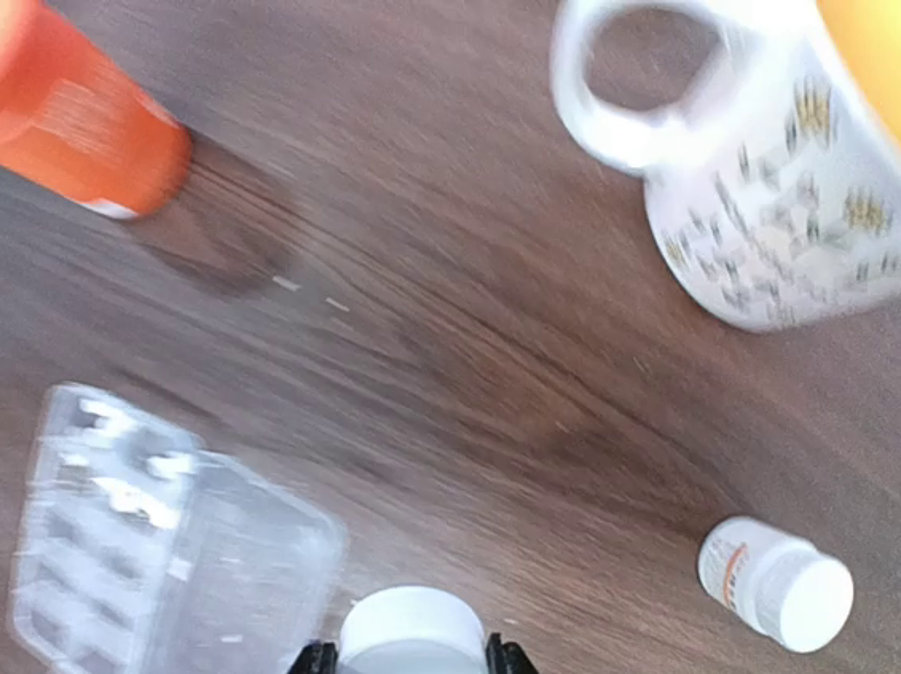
To reach the small white bottle located at 790,590, which way would the orange bottle located at 10,83 need to slide across the image, right or left?
right
Which vertical image direction should the gripper follow to keep its distance from the orange bottle located at 10,83?
down
If the robot picked up the small white bottle located at 790,590 and carried it over to the orange bottle located at 10,83, would it move up or down in the image?
up
Is advancing the gripper 4 centimeters enough to take its fingertips past the small white bottle located at 790,590?
yes
do the fingertips overshoot the orange bottle located at 10,83 when the gripper goes 3.3 centimeters forward?
no
